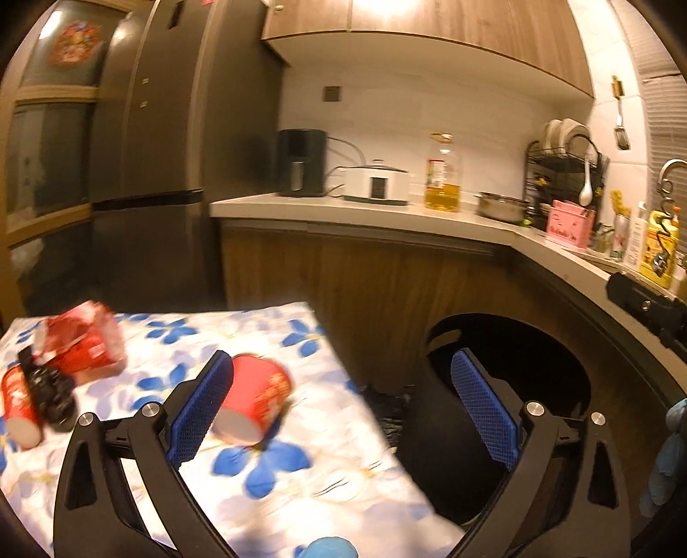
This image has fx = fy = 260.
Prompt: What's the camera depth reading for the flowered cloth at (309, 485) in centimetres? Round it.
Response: Approximately 18 centimeters.

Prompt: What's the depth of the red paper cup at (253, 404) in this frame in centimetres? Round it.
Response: Around 20 centimeters.

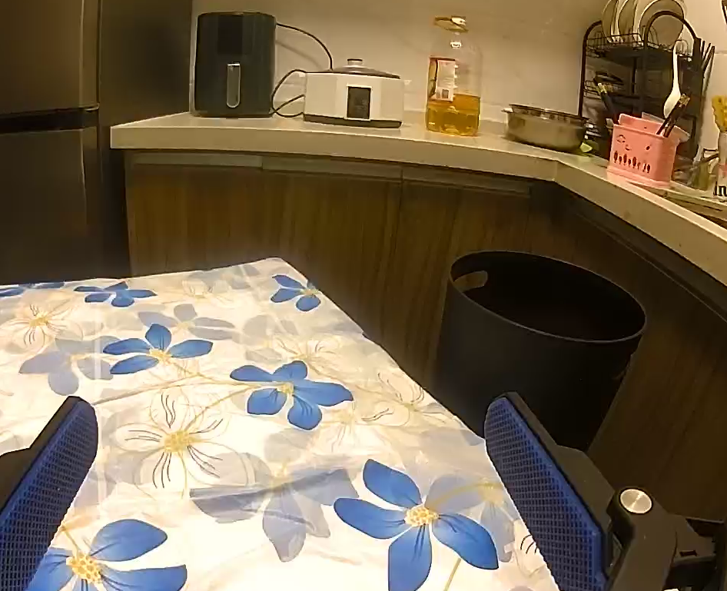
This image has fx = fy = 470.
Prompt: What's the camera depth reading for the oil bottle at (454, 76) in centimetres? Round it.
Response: Approximately 119 centimeters.

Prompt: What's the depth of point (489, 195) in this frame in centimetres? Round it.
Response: Around 99 centimeters.

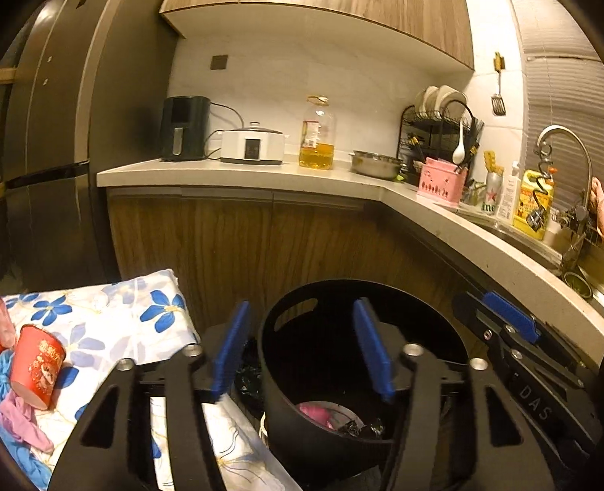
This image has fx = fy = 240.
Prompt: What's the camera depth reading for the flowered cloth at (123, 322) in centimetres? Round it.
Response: Approximately 26 centimeters.

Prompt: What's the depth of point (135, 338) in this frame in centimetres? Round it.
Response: Around 24 centimeters.

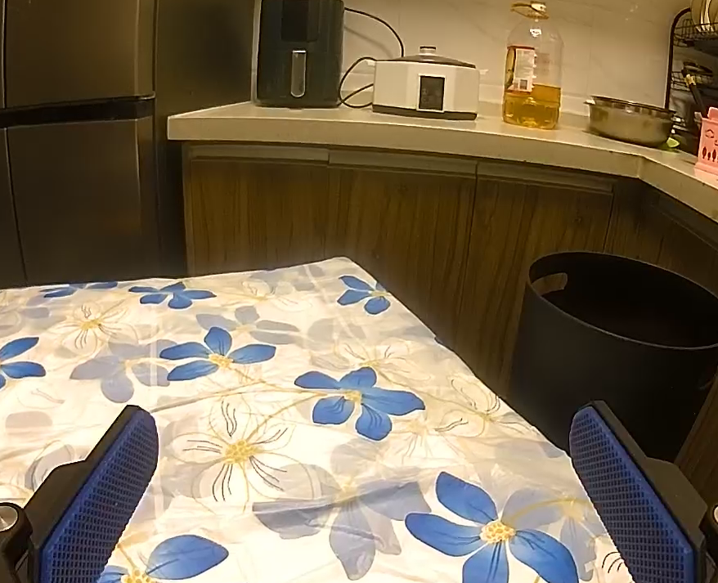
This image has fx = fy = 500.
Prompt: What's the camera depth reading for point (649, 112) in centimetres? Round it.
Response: Approximately 112 centimeters.

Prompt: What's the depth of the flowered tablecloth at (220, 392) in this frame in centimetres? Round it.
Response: Around 38 centimeters.

